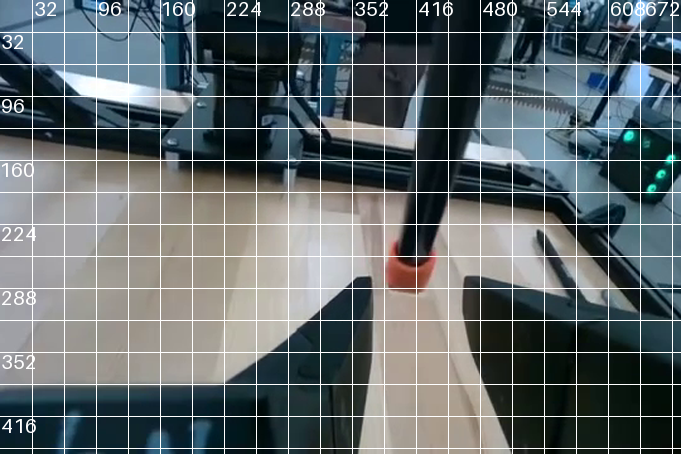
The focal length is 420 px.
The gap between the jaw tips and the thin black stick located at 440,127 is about 5.8 cm.
